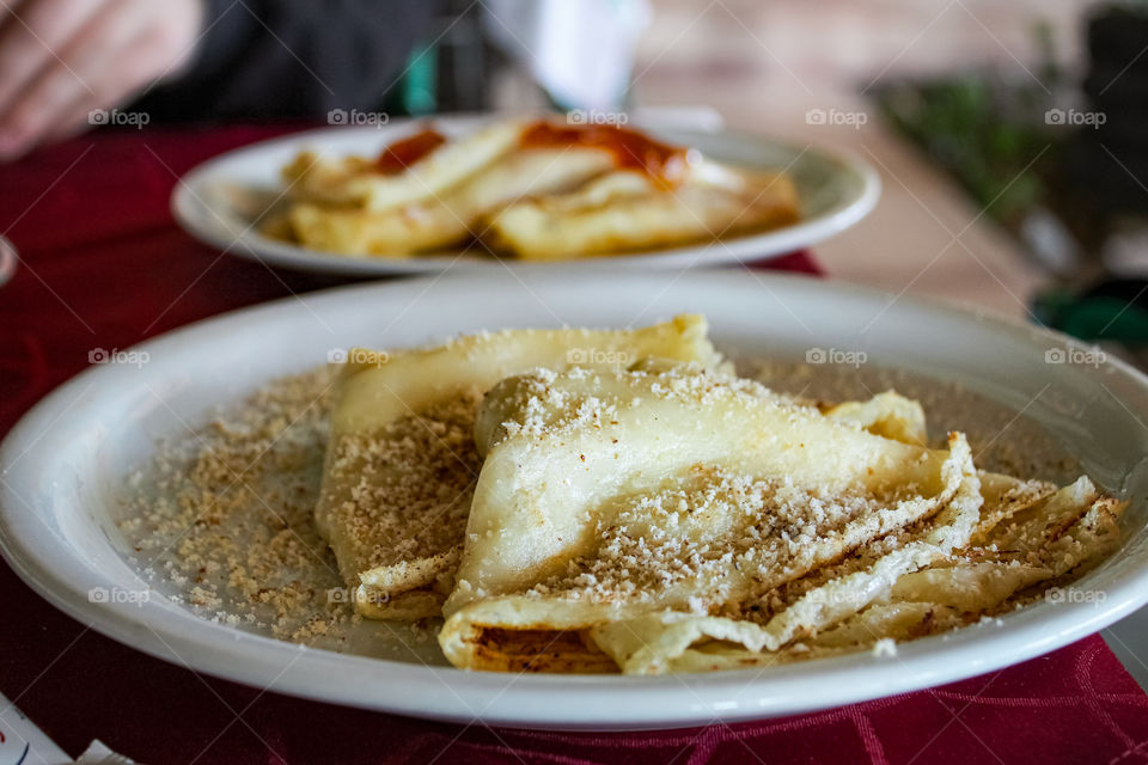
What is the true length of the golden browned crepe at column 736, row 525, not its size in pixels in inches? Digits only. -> 6.2
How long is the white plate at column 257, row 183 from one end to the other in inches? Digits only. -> 11.0
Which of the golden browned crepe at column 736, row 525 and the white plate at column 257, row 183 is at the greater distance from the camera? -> white plate
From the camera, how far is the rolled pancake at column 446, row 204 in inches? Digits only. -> 24.9
